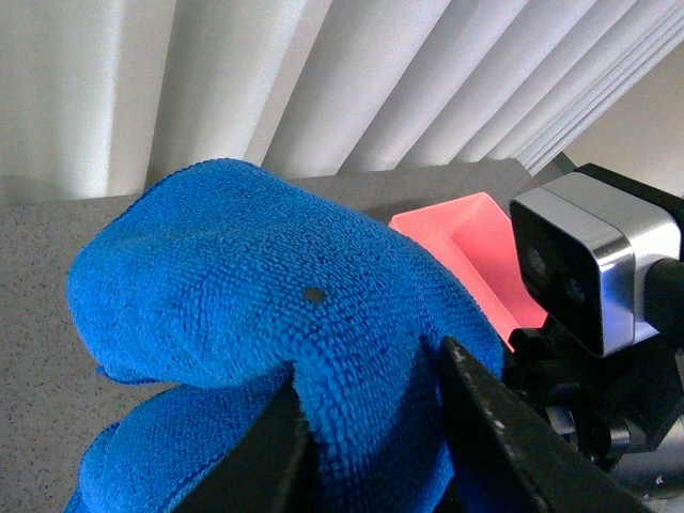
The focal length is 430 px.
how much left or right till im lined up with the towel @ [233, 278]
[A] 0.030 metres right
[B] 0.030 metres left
B
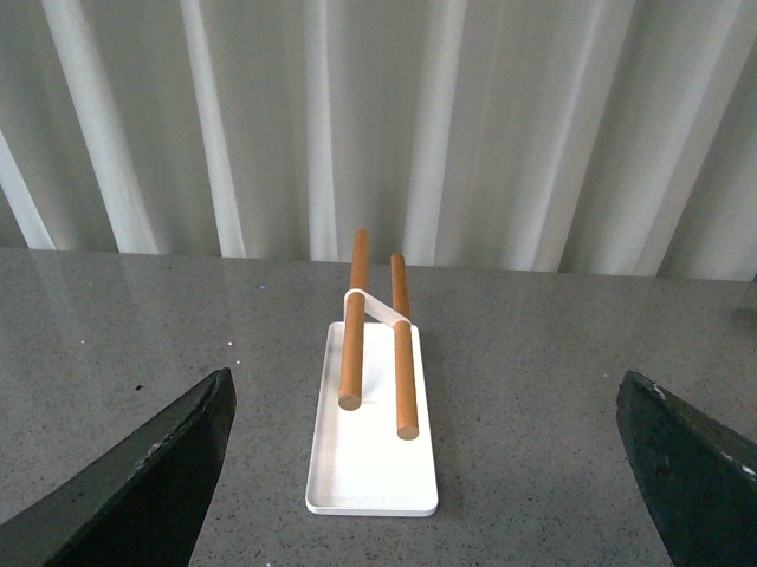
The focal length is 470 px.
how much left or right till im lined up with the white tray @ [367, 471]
0.018 metres left
